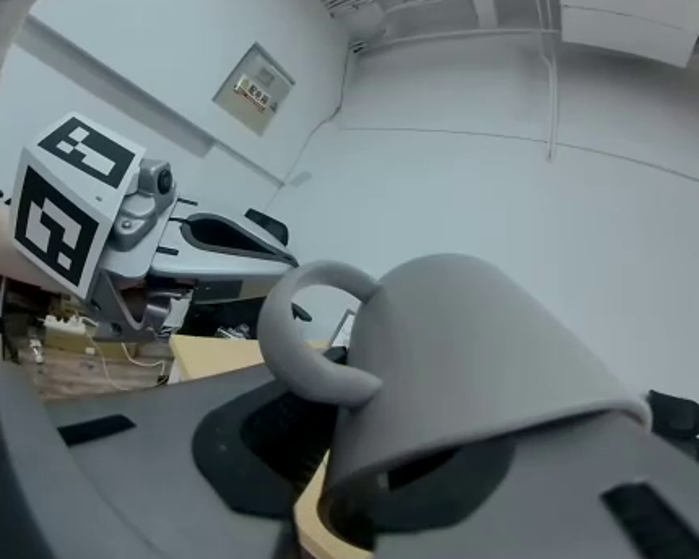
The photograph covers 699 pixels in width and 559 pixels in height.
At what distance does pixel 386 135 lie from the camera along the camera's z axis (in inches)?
60.22

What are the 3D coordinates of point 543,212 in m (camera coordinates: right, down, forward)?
(0.936, -0.288, 0.962)

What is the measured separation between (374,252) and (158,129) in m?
1.50

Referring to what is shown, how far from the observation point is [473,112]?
119.6 centimetres

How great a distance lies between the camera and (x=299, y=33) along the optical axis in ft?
4.12

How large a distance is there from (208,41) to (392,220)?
161.1 centimetres

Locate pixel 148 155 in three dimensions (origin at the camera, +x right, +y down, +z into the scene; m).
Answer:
(-1.194, -0.676, 1.081)

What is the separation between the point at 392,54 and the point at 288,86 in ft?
3.47

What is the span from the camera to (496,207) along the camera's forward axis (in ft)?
3.59

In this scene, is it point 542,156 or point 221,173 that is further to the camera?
point 221,173

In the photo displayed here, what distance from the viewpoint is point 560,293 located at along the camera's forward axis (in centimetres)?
89.5

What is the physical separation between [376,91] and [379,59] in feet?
1.55

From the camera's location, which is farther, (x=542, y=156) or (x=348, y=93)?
(x=348, y=93)

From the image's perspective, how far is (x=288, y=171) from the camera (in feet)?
5.94

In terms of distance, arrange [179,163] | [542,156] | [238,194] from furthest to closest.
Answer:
1. [238,194]
2. [179,163]
3. [542,156]

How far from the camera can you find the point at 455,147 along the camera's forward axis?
4.085 feet

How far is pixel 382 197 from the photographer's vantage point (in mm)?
1464
